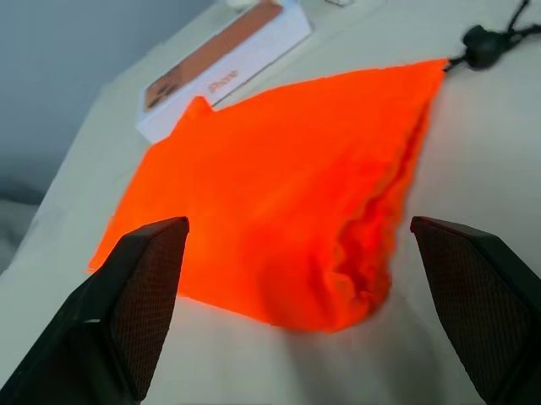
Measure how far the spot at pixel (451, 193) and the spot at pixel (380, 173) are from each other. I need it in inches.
approximately 1.1 inches
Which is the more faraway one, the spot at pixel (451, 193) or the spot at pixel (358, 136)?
the spot at pixel (358, 136)
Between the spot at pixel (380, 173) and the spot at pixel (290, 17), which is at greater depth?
the spot at pixel (290, 17)
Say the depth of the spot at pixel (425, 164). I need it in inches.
approximately 5.5 inches
